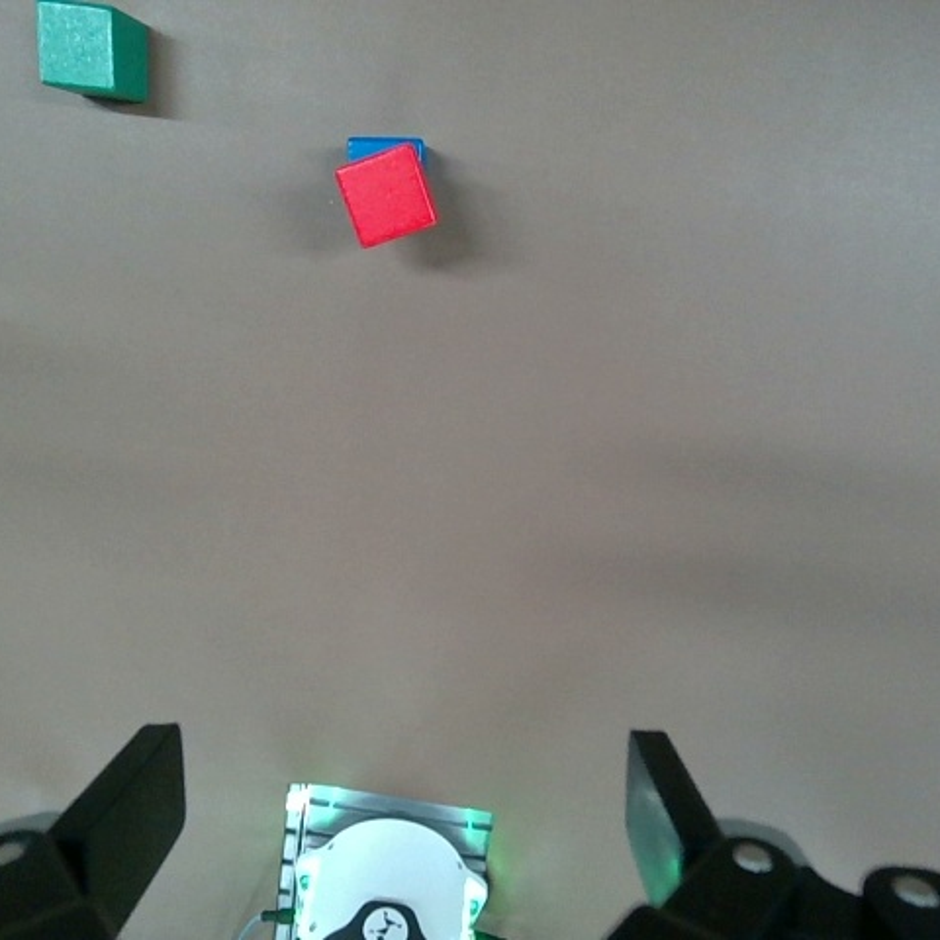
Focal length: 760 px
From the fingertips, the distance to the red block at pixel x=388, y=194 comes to 37.4 cm.
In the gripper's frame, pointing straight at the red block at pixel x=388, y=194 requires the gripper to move up.
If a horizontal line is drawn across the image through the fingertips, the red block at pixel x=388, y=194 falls above it.
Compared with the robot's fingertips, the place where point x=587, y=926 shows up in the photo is lower.
